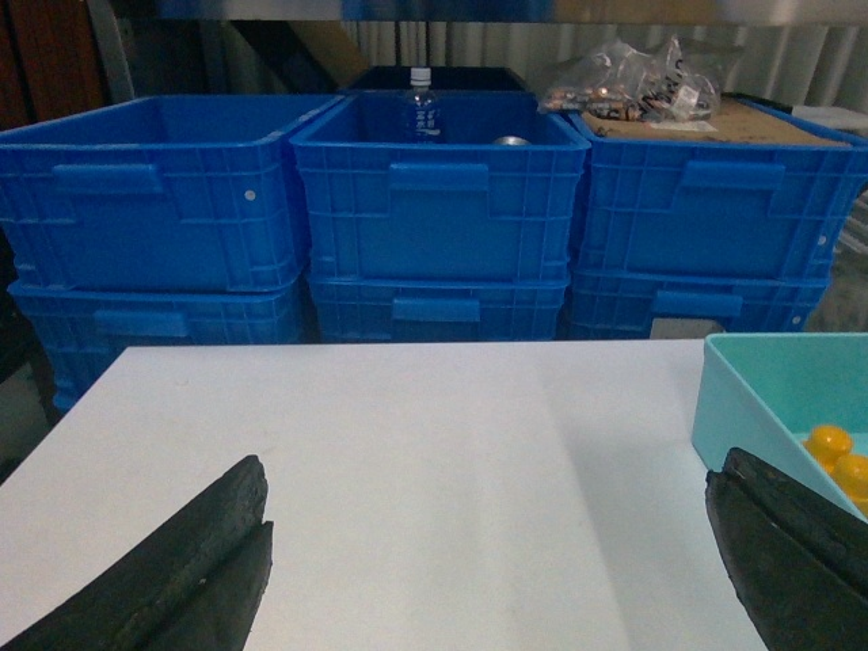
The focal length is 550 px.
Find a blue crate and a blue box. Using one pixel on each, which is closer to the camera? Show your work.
Blue crate: pixel (468, 209), depth ~ 58.9 cm
Blue box: pixel (769, 387), depth ~ 45.4 cm
Depths: 45.4 < 58.9
Closer: blue box
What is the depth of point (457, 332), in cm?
66.1
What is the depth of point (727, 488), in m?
0.094
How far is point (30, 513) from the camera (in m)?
0.402
